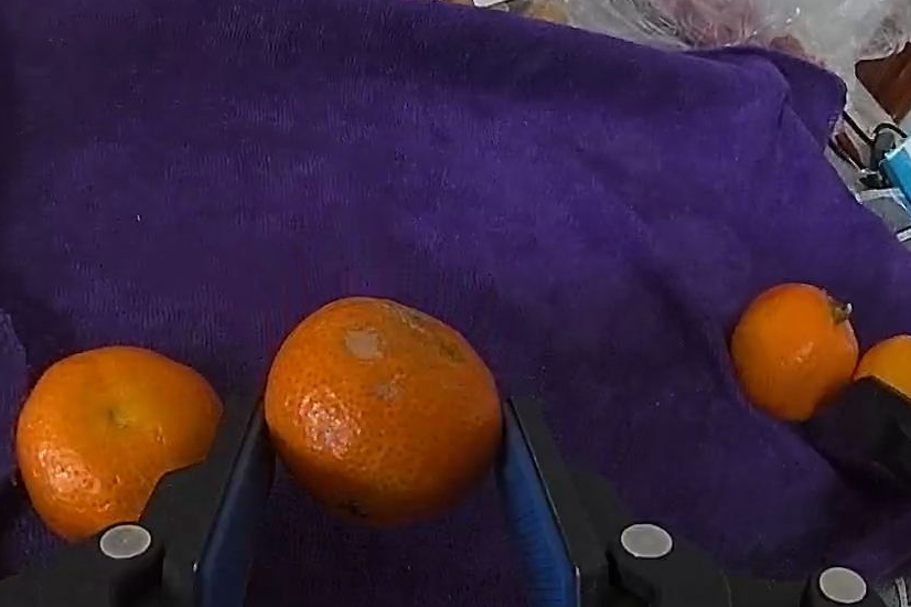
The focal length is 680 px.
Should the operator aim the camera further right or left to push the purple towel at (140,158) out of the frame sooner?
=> right
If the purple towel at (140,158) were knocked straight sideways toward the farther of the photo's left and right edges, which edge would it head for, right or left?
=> right
